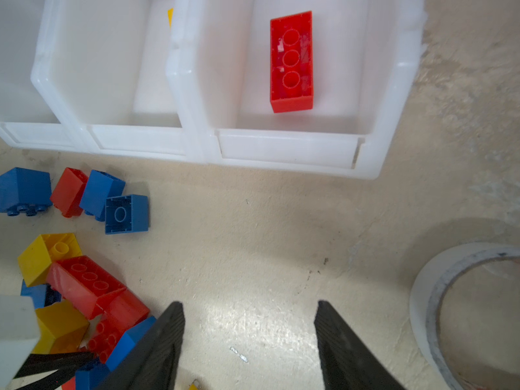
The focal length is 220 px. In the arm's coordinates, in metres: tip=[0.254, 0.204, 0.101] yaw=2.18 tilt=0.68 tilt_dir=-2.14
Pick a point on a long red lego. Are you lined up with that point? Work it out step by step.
Long red lego: pixel (291, 29)
Spot straight below the gripper: (280, 275)
Gap right in the picture ≈ 0.019 m
Gap up in the picture ≈ 0.176 m
Picture right, in the arm's axes = (cos(yaw), sin(yaw)) = (cos(2.18), sin(2.18)) = (-0.572, 0.820)
Picture up, in the arm's axes = (-sin(yaw), cos(yaw)) = (-0.820, -0.572)
Move = gap right × picture right + gap up × picture up = 0.019 × (-0.572, 0.820) + 0.176 × (-0.820, -0.572) = (-0.155, -0.085) m
Target = tip + move = (0.254, 0.204) + (-0.155, -0.085) = (0.099, 0.119) m
Distance to move = √((-0.155)² + (-0.085)²) = 0.177 m
Lined up (within 0.02 m)? 0.177 ≥ 0.02, so no
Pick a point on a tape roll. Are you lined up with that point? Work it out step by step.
Tape roll: pixel (462, 257)
Spot straight below the gripper: (280, 275)
Gap right in the picture ≈ 0.112 m
Gap up in the picture ≈ 0.018 m
Picture right, in the arm's axes = (cos(yaw), sin(yaw)) = (cos(2.18), sin(2.18)) = (-0.572, 0.820)
Picture up, in the arm's axes = (-sin(yaw), cos(yaw)) = (-0.820, -0.572)
Move = gap right × picture right + gap up × picture up = 0.112 × (-0.572, 0.820) + 0.018 × (-0.820, -0.572) = (-0.079, 0.082) m
Target = tip + move = (0.254, 0.204) + (-0.079, 0.082) = (0.175, 0.286) m
Distance to move = √((-0.079)² + 0.082²) = 0.114 m
Lined up (within 0.02 m)? 0.114 ≥ 0.02, so no
